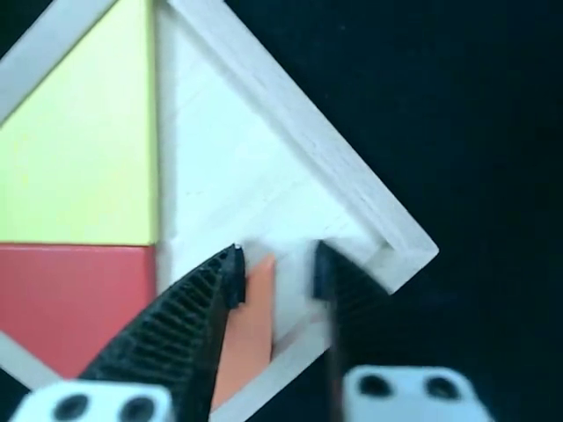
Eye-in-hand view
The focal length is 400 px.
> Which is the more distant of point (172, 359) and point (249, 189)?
point (249, 189)
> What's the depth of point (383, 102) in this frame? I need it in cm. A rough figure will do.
12 cm
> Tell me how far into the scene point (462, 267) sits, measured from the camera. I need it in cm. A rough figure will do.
14 cm
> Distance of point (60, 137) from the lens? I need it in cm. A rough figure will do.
12 cm
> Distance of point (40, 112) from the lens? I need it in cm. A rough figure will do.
11 cm
